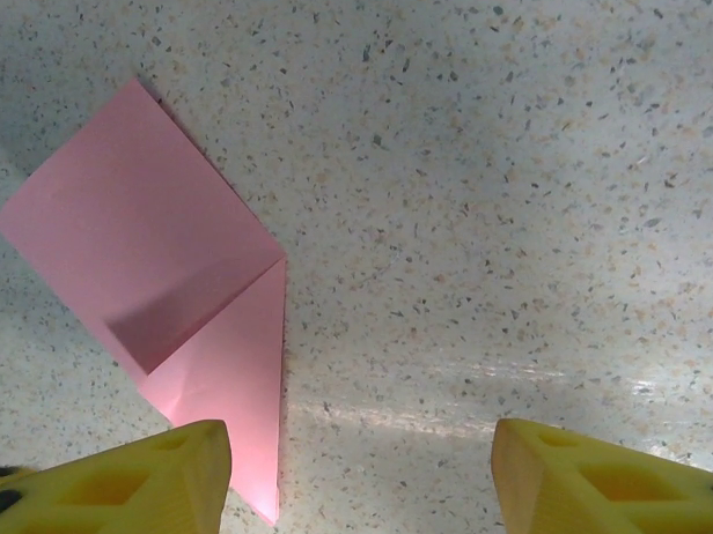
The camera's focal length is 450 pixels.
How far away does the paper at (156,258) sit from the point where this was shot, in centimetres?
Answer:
21.9
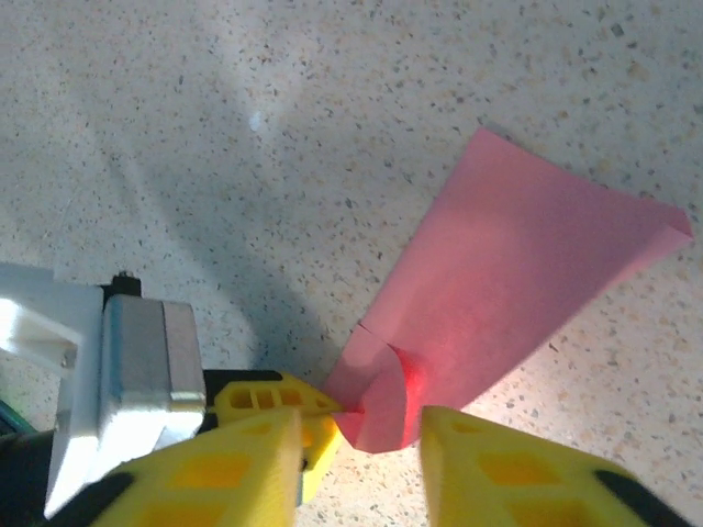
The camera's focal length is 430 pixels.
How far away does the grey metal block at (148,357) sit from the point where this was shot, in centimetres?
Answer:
11.3
